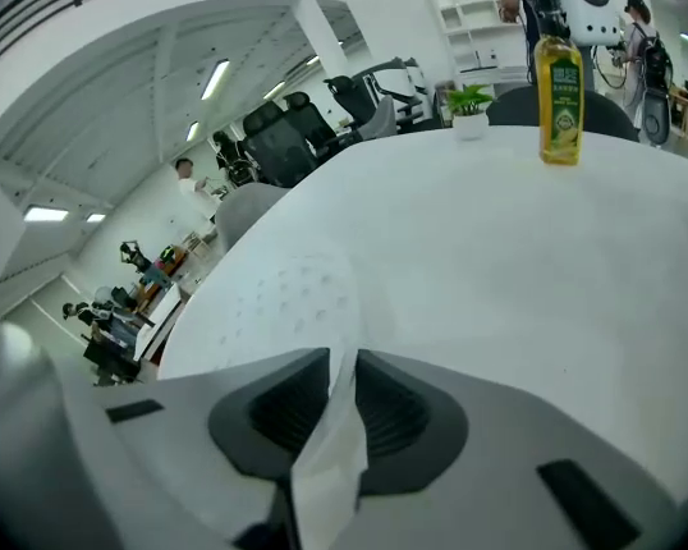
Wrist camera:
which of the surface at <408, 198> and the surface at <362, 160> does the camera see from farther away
the surface at <362, 160>

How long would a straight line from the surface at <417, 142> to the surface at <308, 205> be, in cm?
I'd say 26.7 cm.

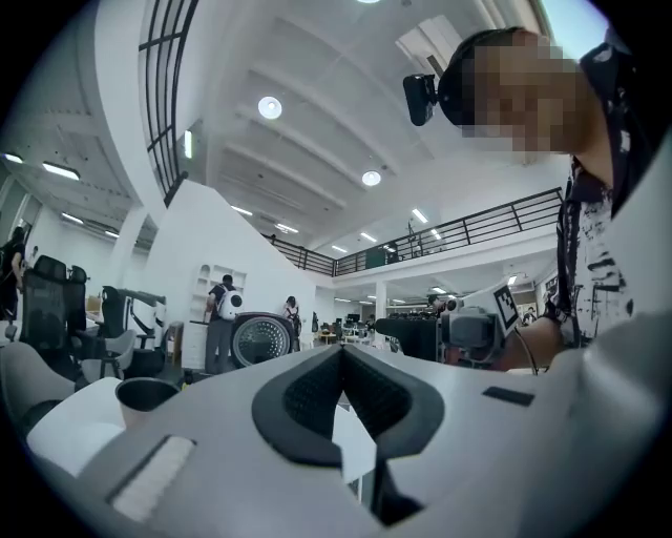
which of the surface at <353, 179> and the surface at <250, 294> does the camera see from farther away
the surface at <353, 179>

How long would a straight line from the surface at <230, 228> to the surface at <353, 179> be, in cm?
I'd say 486.4 cm.

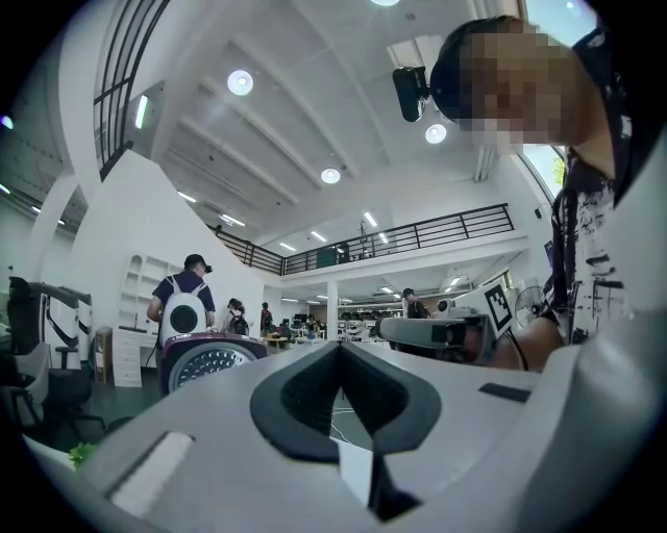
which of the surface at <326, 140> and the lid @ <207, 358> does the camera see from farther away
the surface at <326, 140>

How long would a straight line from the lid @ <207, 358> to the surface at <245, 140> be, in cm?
I'd say 636.7 cm.

